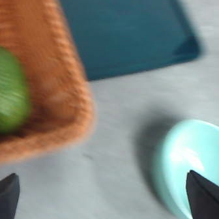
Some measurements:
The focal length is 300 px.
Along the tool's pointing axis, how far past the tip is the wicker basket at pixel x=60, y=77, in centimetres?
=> 18.2 centimetres.
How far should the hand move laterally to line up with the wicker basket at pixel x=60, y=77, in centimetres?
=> 4.4 centimetres to the left, roughly.
